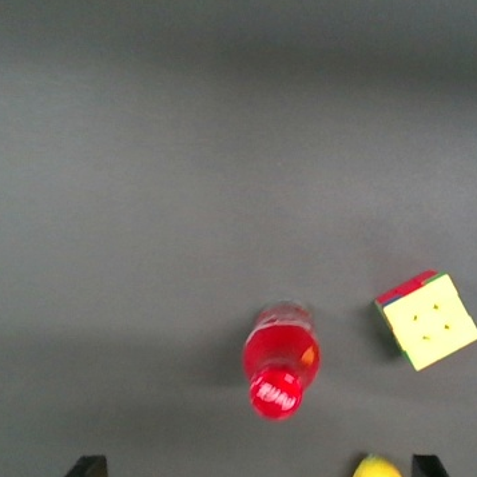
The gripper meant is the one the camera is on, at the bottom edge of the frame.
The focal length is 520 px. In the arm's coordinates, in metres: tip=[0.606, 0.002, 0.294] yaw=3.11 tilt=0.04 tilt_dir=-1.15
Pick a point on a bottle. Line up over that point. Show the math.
Bottle: at (282, 346)
Spot straight below the gripper: (273, 368)
Offset right in the picture ≈ 0.003 m
Offset up in the picture ≈ 0.002 m
Picture right, in the arm's axes = (cos(yaw), sin(yaw)) = (cos(3.11), sin(3.11)) = (-1.000, 0.032)
Picture up, in the arm's axes = (-sin(yaw), cos(yaw)) = (-0.032, -1.000)
Move = offset right · picture right + offset up · picture up = 0.003 · (-1.000, 0.032) + 0.002 · (-0.032, -1.000) = (-0.003, -0.002) m
Goal = tip + move = (0.606, 0.002) + (-0.003, -0.002) = (0.603, 0.000) m
Distance to move = √((-0.003)² + (-0.002)²) = 0.004 m
Already lined up (within 0.02 m)? 0.004 < 0.02, so yes
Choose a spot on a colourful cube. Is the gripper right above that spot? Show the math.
Colourful cube: at (428, 317)
Spot straight below the gripper: (273, 368)
Offset right in the picture ≈ 0.113 m
Offset up in the picture ≈ 0.005 m
Picture right, in the arm's axes = (cos(yaw), sin(yaw)) = (cos(3.11), sin(3.11)) = (-1.000, 0.032)
Picture up, in the arm's axes = (-sin(yaw), cos(yaw)) = (-0.032, -1.000)
Move = offset right · picture right + offset up · picture up = 0.113 · (-1.000, 0.032) + 0.005 · (-0.032, -1.000) = (-0.113, -0.001) m
Goal = tip + move = (0.606, 0.002) + (-0.113, -0.001) = (0.493, 0.001) m
Distance to move = √((-0.113)² + (-0.001)²) = 0.113 m
Lined up (within 0.02 m)? 0.113 ≥ 0.02, so no
